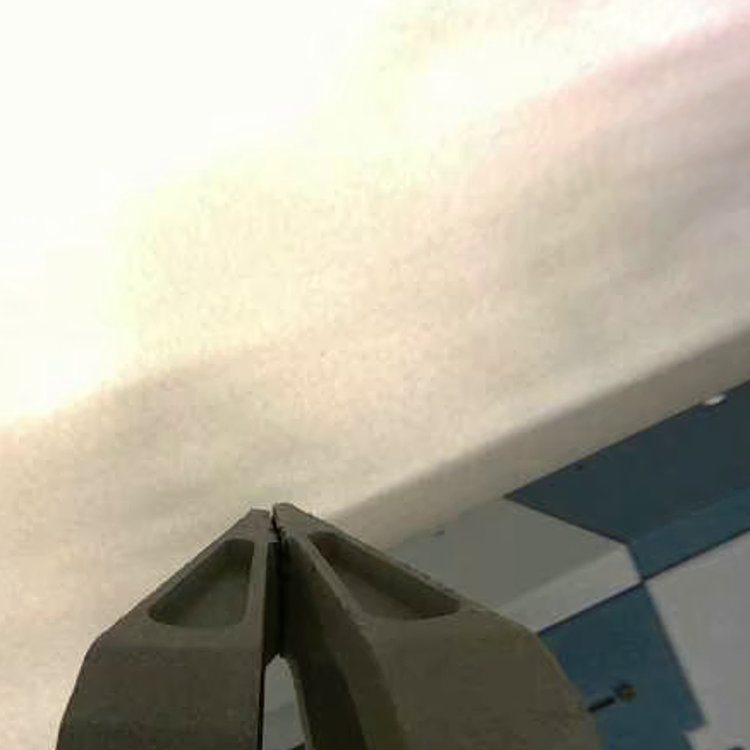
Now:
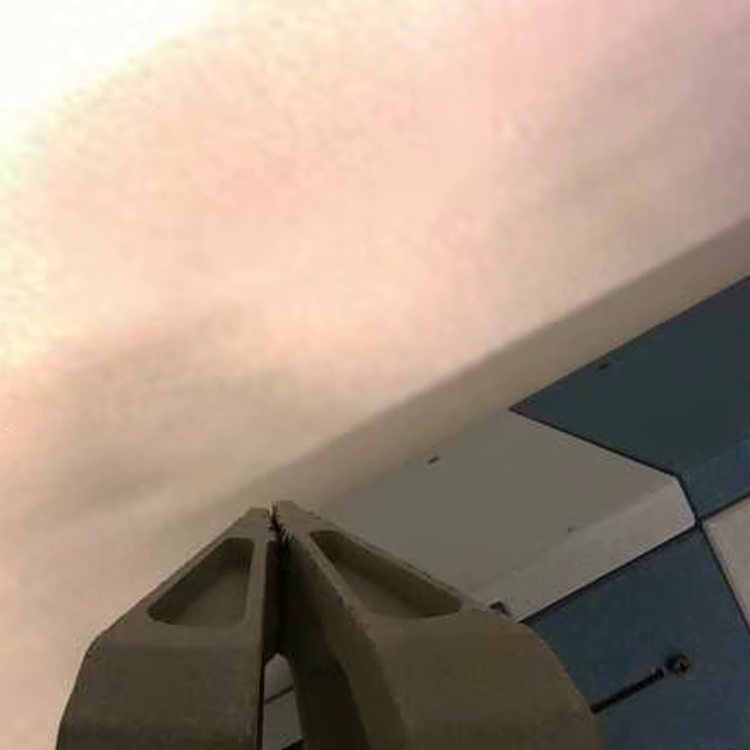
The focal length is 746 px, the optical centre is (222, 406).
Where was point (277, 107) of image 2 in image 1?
[418, 391]
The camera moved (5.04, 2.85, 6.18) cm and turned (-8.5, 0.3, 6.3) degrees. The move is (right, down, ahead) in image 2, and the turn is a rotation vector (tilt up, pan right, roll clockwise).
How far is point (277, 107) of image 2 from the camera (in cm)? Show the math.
Same point in image 1: (418, 391)
Lens distortion: small
With the camera's turn undone = (418, 391) rotated by (8.5, -0.3, -6.3) degrees = (408, 258)
Disparity in y = 258 − 107 = 151 px
Pixels from centre = 258 − 406 = -148 px
Depth = (focal length × move down − pixels from centre × move ahead) / disparity = (746 × 2.85 − (-148) × 6.18) / 151 = (2126.1 − (-914.64)) / 151 = 3040.74 / 151 = 20.1 cm
